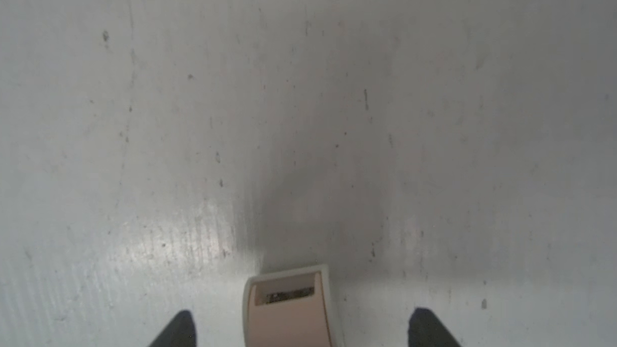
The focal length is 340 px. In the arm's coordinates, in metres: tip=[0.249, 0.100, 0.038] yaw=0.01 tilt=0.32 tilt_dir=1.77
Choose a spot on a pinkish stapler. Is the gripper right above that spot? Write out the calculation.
Pinkish stapler: pixel (290, 342)
Spot straight below the gripper: (299, 319)
Offset right in the picture ≈ -0.002 m
Offset up in the picture ≈ -0.005 m
Picture right, in the arm's axes = (cos(yaw), sin(yaw)) = (cos(0.01), sin(0.01)) = (1.000, 0.010)
Picture up, in the arm's axes = (-sin(yaw), cos(yaw)) = (-0.010, 1.000)
Move = offset right × picture right + offset up × picture up = -0.002 × (1.000, 0.010) + (-0.005) × (-0.010, 1.000) = (-0.002, -0.005) m
New position = tip + move = (0.249, 0.100) + (-0.002, -0.005) = (0.247, 0.095) m
Length of the move = √((-0.002)² + (-0.005)²) = 0.005 m
Lined up (within 0.02 m)? 0.005 < 0.02, so yes
